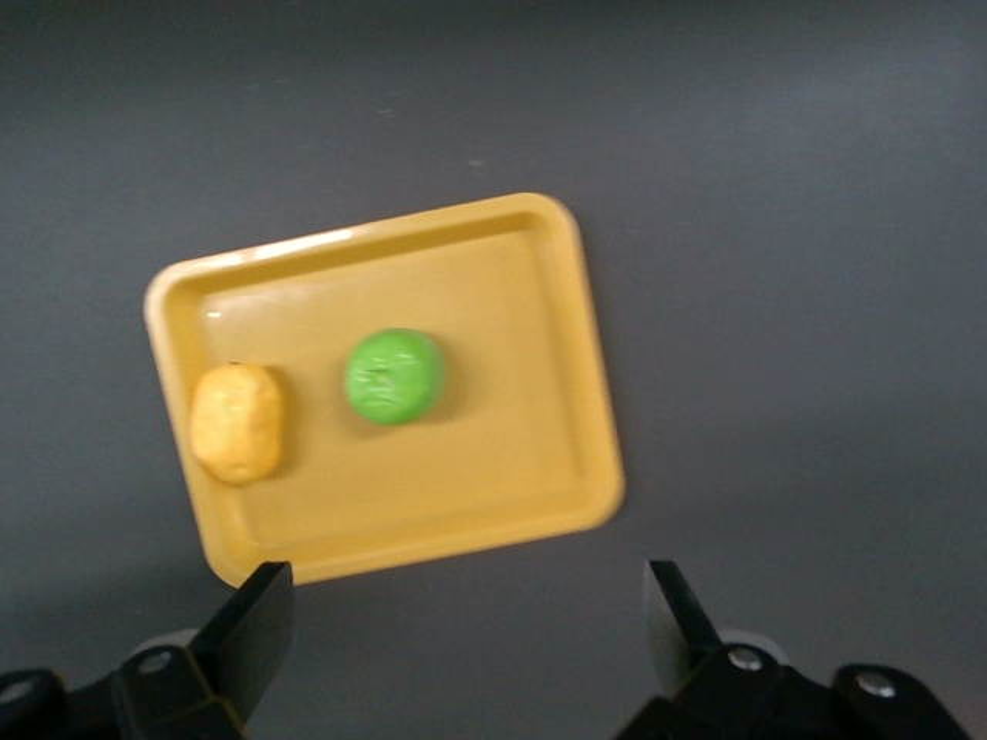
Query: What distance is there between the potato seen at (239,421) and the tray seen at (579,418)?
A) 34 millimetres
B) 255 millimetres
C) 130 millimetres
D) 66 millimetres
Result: B) 255 millimetres
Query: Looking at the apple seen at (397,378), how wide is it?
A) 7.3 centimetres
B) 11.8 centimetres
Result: A) 7.3 centimetres
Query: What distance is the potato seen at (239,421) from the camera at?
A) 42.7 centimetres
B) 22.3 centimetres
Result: A) 42.7 centimetres
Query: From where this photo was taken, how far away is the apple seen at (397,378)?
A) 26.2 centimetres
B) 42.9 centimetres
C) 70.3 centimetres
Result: B) 42.9 centimetres
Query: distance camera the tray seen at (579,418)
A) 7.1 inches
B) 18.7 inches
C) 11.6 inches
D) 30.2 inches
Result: B) 18.7 inches
